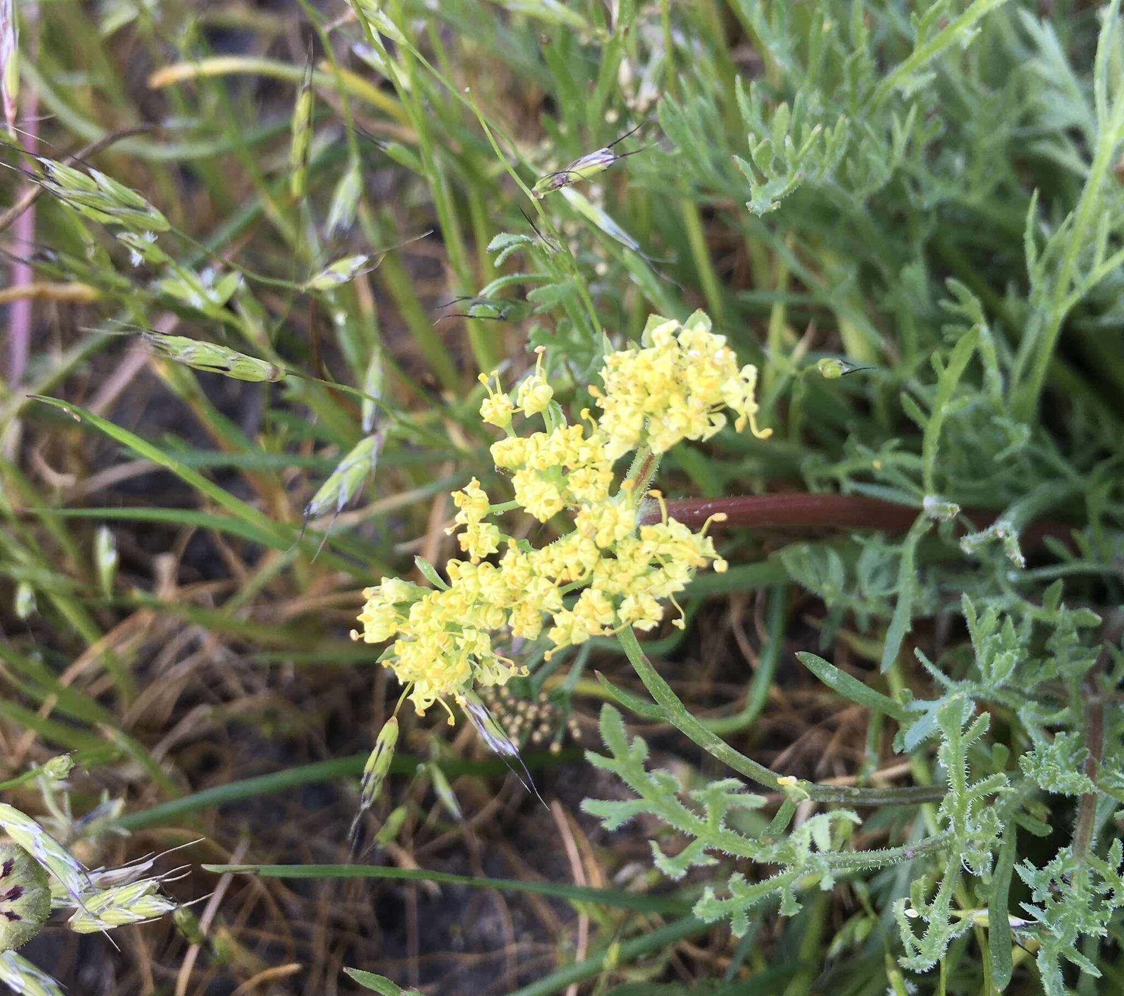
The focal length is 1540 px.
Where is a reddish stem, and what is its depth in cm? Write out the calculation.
Location: (822, 515)
Opposite edges: (643, 505), (1068, 528)
Span in the image = √((1068 - 643)² + (528 - 505)²) = 426 px
Actual span ≈ 5.6 cm
Distance = focal length · actual span / span in the image = 1540 · 5.6 / 426 = 20.2 cm
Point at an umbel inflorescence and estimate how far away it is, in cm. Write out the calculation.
Location: (578, 490)
Opposite edges: (409, 696), (726, 345)
Span in the image = √((726 - 409)² + (696 - 345)²) = 473 px
Actual span ≈ 5.2 cm
Distance = focal length · actual span / span in the image = 1540 · 5.2 / 473 = 16.9 cm
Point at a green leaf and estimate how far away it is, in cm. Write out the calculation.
Location: (472, 882)
Opposite edges: (206, 865), (685, 901)
Span in the image = √((685 - 206)² + (901 - 865)²) = 480 px
Actual span ≈ 6.5 cm
Distance = focal length · actual span / span in the image = 1540 · 6.5 / 480 = 20.9 cm
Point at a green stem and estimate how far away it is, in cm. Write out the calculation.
Location: (747, 763)
Opposite edges: (617, 637), (939, 799)
Span in the image = √((939 - 617)² + (799 - 637)²) = 360 px
Actual span ≈ 4.1 cm
Distance = focal length · actual span / span in the image = 1540 · 4.1 / 360 = 17.5 cm
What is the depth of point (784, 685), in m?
0.258
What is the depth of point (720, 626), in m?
0.262
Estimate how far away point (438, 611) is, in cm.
17.1
